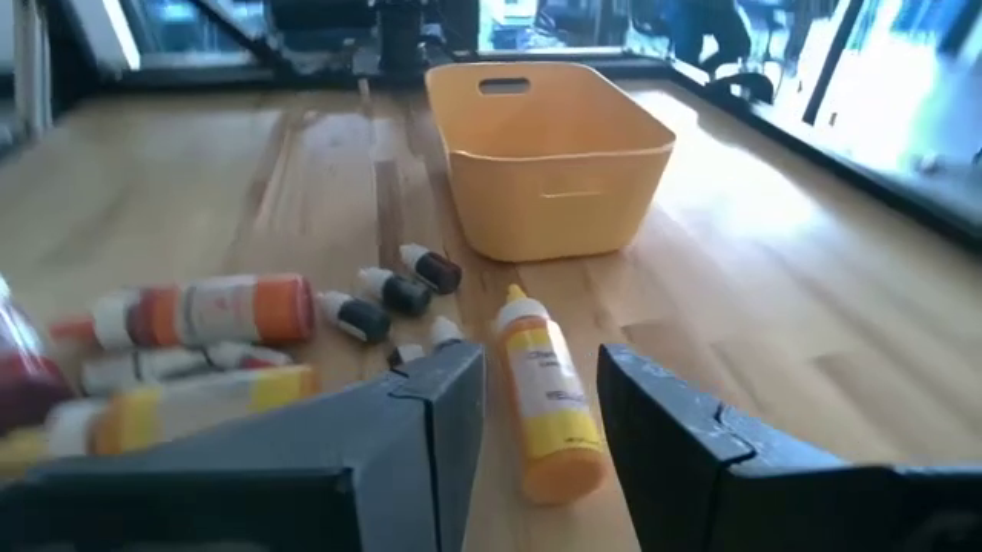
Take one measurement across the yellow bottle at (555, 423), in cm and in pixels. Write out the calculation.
True span ≈ 9.2 cm
Endpoints: (534, 300), (569, 501)
Apparent span = √((569 − 534)² + (501 − 300)²) = 204 px
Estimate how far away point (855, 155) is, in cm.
45.9
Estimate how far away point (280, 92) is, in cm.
59.9
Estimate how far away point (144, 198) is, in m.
0.383
